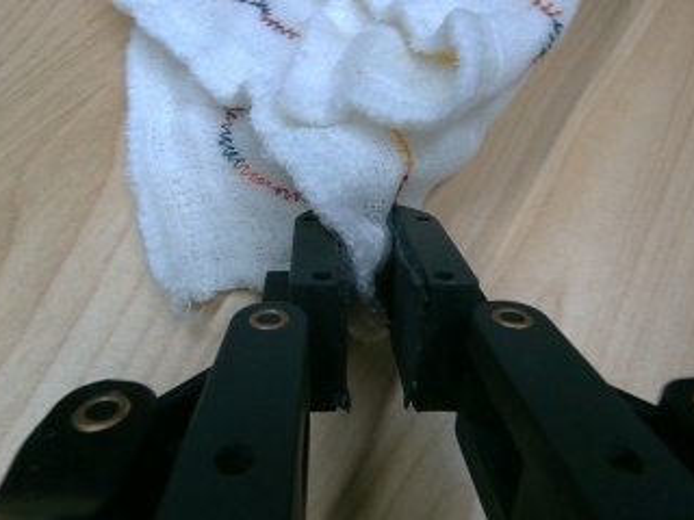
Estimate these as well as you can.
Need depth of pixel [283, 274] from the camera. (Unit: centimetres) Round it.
Estimated at 9 cm.
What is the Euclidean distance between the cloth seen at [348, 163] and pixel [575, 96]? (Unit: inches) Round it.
Roughly 3 in in a straight line.
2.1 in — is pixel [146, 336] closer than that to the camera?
No
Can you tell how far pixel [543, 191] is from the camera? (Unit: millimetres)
It's roughly 124 mm from the lens.
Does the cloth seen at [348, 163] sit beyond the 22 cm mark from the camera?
No
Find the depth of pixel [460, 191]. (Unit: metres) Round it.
Close to 0.12 m.
